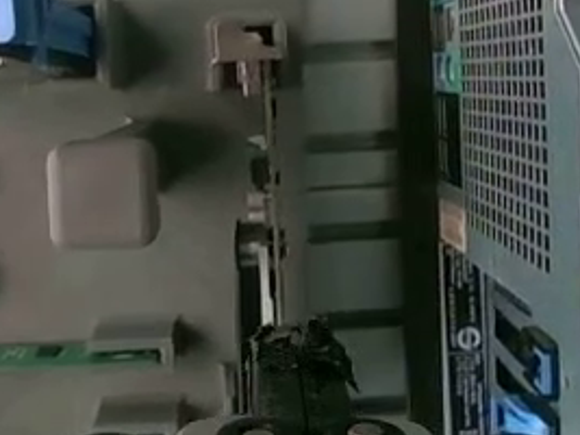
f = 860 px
Q1. How far does point (307, 381) lie from the point of view of this shot? A rough figure will do.
A1. 152 millimeters

Q2. How far from point (135, 205) is the gpu at (263, 231)? A rough figure will do.
A2. 82 millimeters

Q3. Does point (74, 244) or the gpu at (263, 231) sit farther from the camera?
A3. the gpu at (263, 231)

Q4. distance from camera to point (187, 177)? A rough figure will do.
A4. 374 millimeters

Q5. I need to know which is nearer the camera, point (81, 29) or point (135, 205).
A5. point (135, 205)

Q6. Taking depth into account, what's the distance between point (187, 177) and point (483, 418)? A rough figure will do.
A6. 166 millimeters

Q7. Can you tell how far point (16, 122) is from the camera? A rough figure will do.
A7. 364 millimeters

